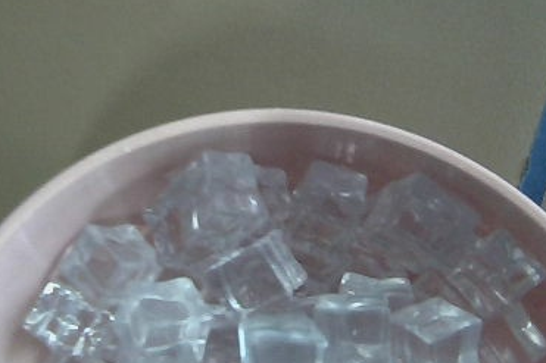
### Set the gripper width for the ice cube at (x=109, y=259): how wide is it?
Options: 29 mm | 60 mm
29 mm

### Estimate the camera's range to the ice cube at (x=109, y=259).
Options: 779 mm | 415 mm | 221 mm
221 mm

